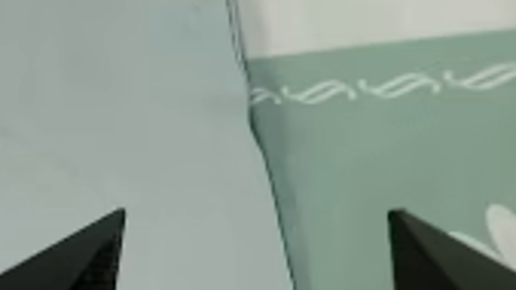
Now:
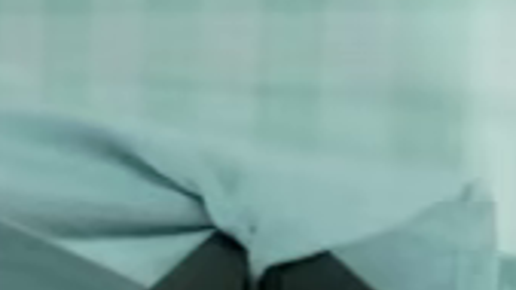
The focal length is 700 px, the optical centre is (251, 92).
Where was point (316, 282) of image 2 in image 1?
on the gripper
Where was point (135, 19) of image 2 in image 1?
out of view
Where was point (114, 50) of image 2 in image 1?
out of view
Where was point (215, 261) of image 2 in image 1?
on the gripper
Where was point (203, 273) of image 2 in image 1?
on the gripper
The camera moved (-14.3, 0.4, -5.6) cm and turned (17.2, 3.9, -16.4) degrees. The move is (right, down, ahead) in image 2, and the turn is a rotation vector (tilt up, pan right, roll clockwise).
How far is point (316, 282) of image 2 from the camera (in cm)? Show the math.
Same point in image 1: it moves with the camera, so can't triangulate
Depth ≈ 14.4 cm
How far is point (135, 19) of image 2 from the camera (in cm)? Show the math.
Same point in image 1: out of view, so can't triangulate
Depth ≈ 45.0 cm
